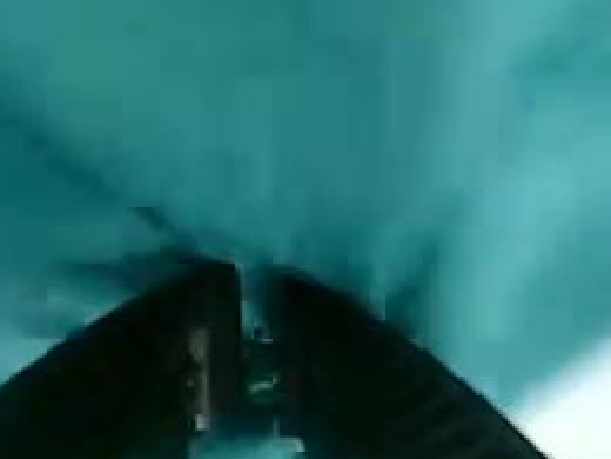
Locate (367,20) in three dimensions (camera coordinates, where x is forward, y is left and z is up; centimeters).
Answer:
(12.4, -0.7, 2.5)

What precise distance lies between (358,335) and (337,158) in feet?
0.073

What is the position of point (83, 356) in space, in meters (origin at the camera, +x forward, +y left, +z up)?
(0.115, 0.024, -0.014)

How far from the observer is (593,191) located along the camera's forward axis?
0.135 meters

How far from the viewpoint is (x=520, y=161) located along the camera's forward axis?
13.2 cm

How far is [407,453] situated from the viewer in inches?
4.01

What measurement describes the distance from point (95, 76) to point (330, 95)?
0.028m

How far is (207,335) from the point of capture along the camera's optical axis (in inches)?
4.93

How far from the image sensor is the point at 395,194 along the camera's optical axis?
0.433ft

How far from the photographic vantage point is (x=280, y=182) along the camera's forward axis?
13.3cm

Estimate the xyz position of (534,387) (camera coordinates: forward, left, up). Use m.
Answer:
(0.146, -0.031, -0.021)

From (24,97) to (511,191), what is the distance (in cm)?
6.1

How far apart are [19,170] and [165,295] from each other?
0.024 meters

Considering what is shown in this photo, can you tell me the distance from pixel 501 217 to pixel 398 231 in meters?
0.013

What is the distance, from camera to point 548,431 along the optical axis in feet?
0.513

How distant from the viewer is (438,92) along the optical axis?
127mm

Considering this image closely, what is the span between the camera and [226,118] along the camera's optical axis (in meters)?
0.130
